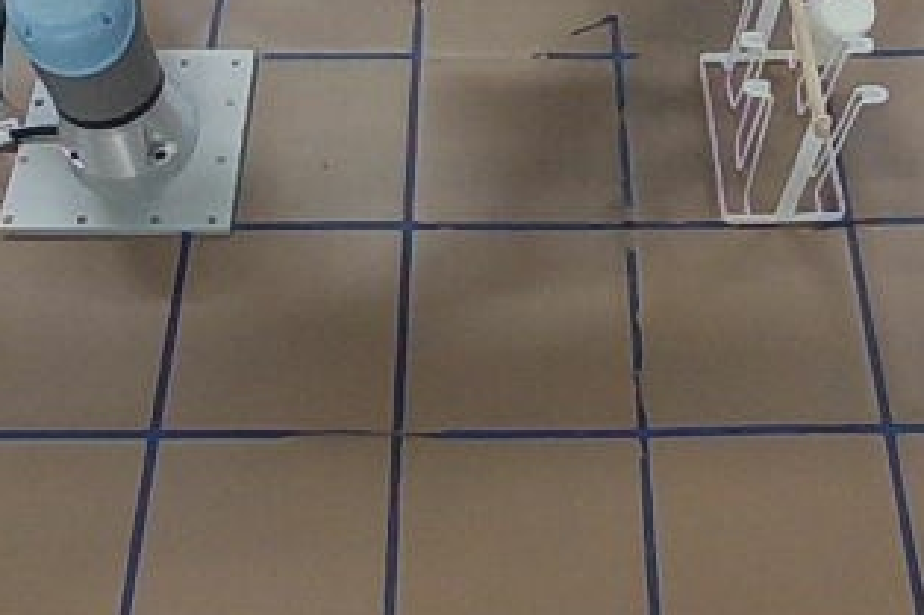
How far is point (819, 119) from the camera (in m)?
1.027
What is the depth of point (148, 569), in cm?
100.0
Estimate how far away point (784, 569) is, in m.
0.994
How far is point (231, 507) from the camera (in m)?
1.029
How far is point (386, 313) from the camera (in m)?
1.128
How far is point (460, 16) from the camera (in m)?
1.333
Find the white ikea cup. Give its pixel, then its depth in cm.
(840, 19), 112.6 cm
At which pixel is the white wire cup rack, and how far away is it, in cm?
(766, 172), 119.6 cm
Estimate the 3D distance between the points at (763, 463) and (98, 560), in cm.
63.0
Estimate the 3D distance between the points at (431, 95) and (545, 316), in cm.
31.6
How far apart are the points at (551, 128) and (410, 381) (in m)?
0.348
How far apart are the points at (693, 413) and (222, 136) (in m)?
0.604
